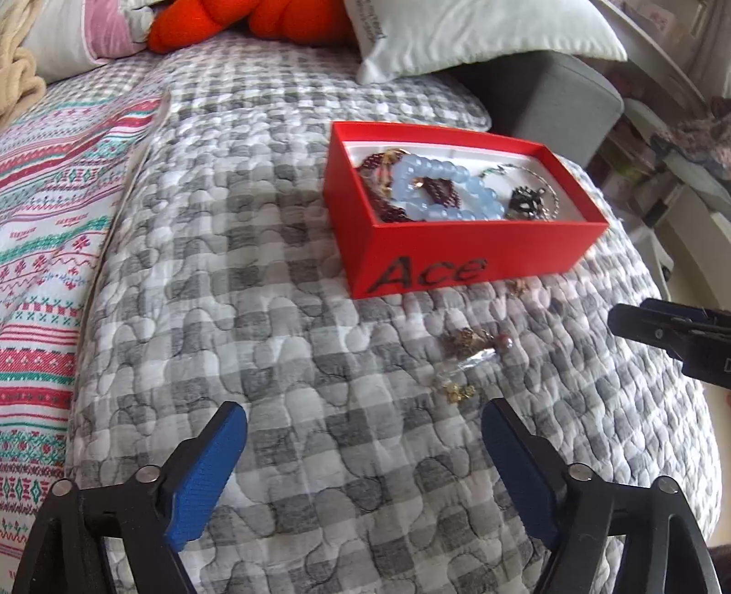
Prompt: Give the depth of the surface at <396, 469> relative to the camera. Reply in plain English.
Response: The surface at <396, 469> sits about 13.7 centimetres away.

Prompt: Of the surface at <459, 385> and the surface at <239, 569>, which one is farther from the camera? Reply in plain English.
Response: The farther one is the surface at <459, 385>.

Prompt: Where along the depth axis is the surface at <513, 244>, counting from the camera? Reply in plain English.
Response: Estimated at 17.8 centimetres.

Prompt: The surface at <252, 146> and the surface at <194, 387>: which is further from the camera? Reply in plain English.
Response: The surface at <252, 146> is the more distant one.

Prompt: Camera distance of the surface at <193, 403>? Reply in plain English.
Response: It's about 13.5 centimetres away.

